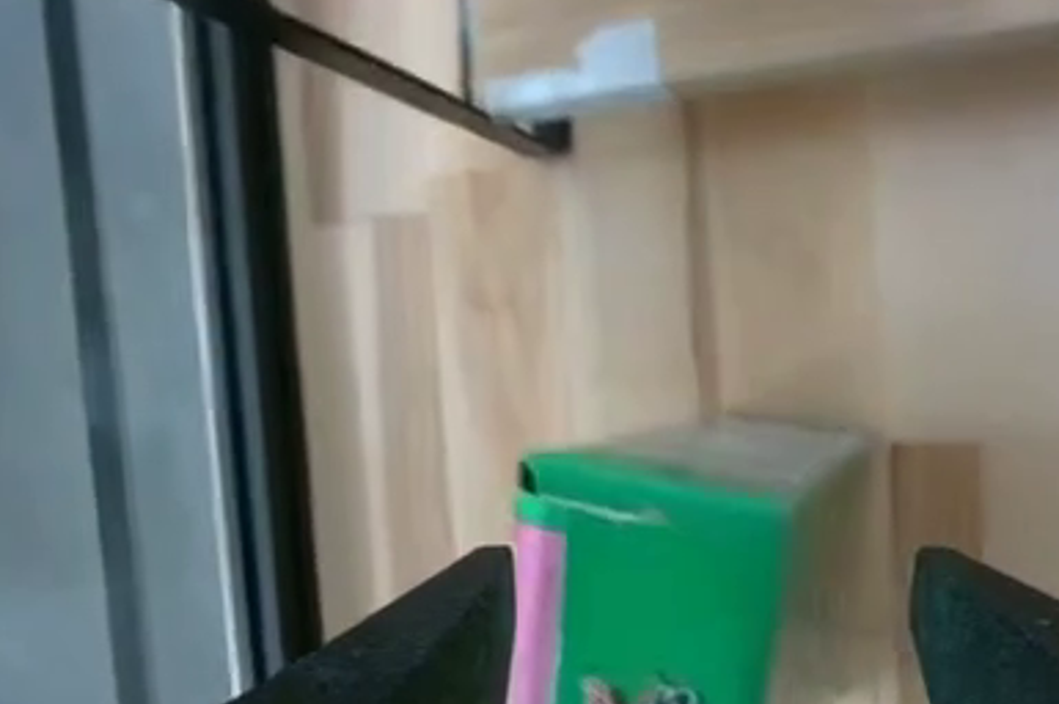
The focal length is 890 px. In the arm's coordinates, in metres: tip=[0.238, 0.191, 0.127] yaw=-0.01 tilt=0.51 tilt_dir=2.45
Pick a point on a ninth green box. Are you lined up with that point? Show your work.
Ninth green box: at (669, 666)
Spot straight below the gripper: (742, 569)
Error right in the picture ≈ -0.010 m
Error up in the picture ≈ -0.013 m
Picture right, in the arm's axes = (cos(yaw), sin(yaw)) = (cos(-0.01), sin(-0.01)) = (1.000, -0.010)
Picture up, in the arm's axes = (-sin(yaw), cos(yaw)) = (0.010, 1.000)
Move = error right × picture right + error up × picture up = -0.010 × (1.000, -0.010) + (-0.013) × (0.010, 1.000) = (-0.010, -0.013) m
New position = tip + move = (0.238, 0.191) + (-0.010, -0.013) = (0.228, 0.178) m
Distance to move = √((-0.010)² + (-0.013)²) = 0.016 m
Lined up (within 0.02 m)? 0.016 < 0.02, so yes
